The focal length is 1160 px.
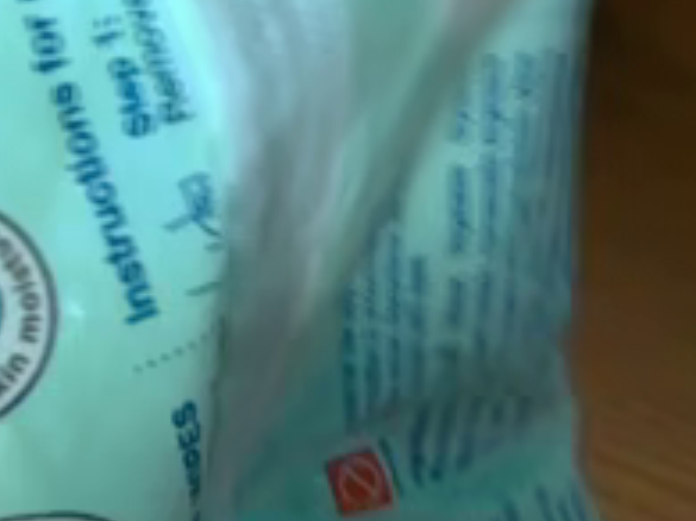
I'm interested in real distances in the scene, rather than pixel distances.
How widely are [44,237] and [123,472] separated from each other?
1.6 centimetres

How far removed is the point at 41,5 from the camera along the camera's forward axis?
7.1 centimetres

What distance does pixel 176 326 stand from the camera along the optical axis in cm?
7.5

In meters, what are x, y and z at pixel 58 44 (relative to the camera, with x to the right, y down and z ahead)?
(-0.018, -0.014, 0.072)

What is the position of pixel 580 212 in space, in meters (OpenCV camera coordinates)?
(0.047, -0.010, 0.258)

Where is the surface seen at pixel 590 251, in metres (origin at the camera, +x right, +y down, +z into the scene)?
(0.049, -0.002, 0.258)

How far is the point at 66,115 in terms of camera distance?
0.07 m

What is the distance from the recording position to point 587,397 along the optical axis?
25.7 cm

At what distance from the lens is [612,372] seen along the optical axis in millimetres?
257

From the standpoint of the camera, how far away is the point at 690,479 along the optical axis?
258 mm

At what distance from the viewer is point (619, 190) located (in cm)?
25.9

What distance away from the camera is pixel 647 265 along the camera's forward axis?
0.26 metres

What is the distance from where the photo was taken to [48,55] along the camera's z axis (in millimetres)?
71
